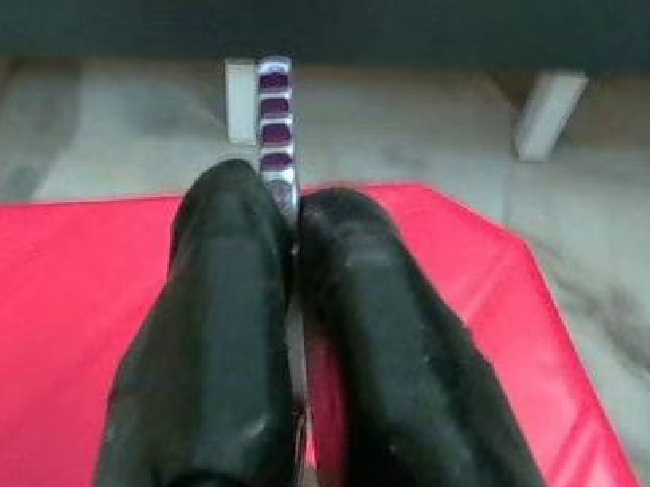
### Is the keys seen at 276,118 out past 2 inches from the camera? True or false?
True.

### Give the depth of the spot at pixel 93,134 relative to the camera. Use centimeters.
86.9 centimeters.

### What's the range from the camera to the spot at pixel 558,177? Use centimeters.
89.9 centimeters.

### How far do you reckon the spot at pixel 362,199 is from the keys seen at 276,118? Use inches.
1.2 inches.

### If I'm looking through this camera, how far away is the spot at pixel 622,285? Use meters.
0.816 meters.

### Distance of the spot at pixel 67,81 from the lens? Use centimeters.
91.7 centimeters.

